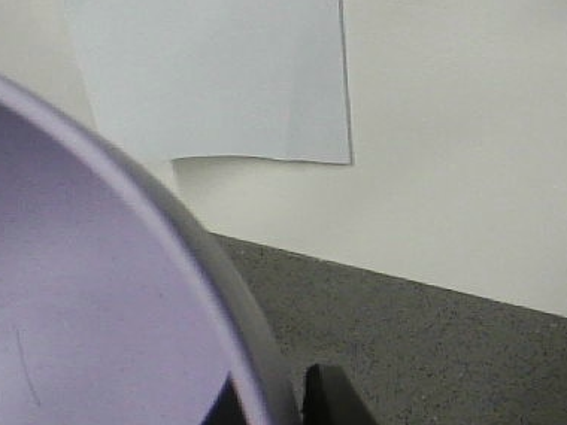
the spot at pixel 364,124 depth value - 54.8 centimeters
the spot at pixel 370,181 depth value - 57.8 centimeters
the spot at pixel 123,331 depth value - 14.2 centimeters
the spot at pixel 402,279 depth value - 62.1 centimeters
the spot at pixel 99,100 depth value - 58.2 centimeters
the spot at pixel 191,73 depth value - 55.7 centimeters
